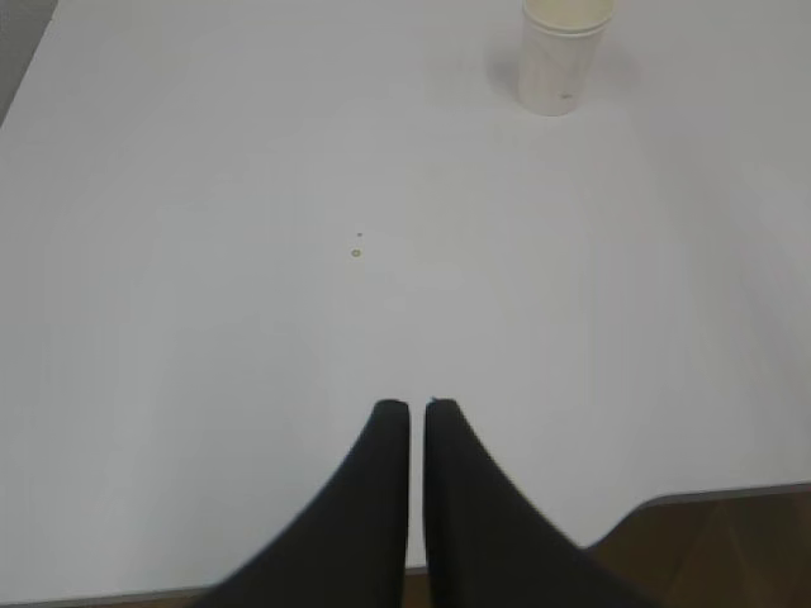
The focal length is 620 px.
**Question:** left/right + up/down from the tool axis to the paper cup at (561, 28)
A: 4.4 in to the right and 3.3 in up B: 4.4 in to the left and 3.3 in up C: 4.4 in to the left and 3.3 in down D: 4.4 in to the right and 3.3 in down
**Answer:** A

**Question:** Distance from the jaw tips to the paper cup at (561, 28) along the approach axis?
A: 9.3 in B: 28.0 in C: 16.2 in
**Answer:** C

